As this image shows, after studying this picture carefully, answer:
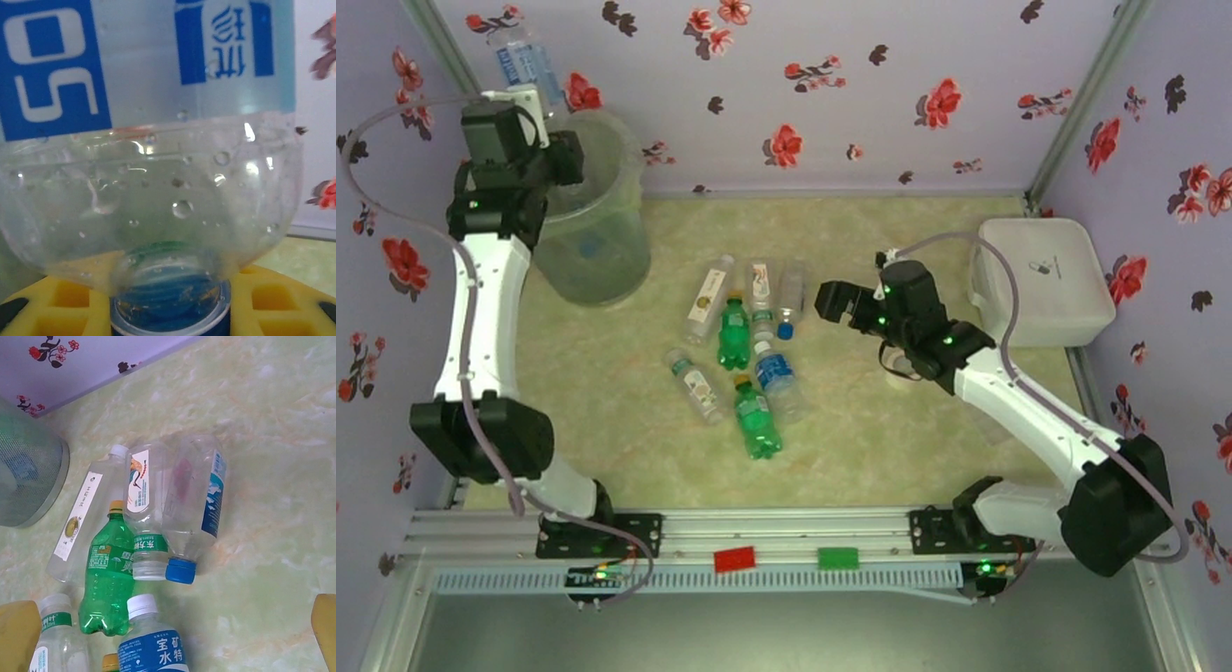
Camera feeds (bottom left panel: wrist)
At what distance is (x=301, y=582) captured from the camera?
0.25 m

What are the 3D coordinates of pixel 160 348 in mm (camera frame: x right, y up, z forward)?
(-14, 296, 515)

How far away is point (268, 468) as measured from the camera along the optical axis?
304 mm

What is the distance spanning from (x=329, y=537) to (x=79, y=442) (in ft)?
1.52

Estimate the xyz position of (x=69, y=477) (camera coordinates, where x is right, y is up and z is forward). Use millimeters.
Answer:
(-188, 50, 519)

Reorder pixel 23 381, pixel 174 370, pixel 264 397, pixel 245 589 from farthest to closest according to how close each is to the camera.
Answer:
pixel 23 381
pixel 174 370
pixel 264 397
pixel 245 589

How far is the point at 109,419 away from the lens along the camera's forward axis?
1.679 feet

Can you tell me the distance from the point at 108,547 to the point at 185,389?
0.886 ft

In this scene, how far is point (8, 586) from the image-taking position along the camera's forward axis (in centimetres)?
50.4

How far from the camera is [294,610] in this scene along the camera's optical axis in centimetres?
24.3

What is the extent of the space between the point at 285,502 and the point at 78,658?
0.995 feet

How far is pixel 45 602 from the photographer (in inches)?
14.75

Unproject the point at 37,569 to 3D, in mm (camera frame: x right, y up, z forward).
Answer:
(-227, -114, 473)

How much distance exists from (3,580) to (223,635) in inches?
17.75

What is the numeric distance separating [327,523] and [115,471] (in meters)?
0.26

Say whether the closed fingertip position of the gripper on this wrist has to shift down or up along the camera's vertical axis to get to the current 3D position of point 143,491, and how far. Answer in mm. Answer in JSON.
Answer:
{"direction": "up", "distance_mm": 51}

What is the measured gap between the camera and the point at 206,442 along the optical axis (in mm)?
316

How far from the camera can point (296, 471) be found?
0.28 m

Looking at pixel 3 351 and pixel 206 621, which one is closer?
pixel 206 621

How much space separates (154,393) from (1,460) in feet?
0.89

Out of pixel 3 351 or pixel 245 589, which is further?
pixel 3 351

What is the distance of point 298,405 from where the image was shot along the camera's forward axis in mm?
310

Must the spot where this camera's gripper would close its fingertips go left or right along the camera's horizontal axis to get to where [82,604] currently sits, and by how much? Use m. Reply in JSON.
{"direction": "left", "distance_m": 0.101}

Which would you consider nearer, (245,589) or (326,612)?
(326,612)

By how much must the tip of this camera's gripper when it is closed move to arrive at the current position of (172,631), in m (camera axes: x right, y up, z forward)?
(0.002, -0.087, 0.170)

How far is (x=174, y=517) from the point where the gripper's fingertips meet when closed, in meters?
0.20

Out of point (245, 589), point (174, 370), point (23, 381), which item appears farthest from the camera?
point (23, 381)
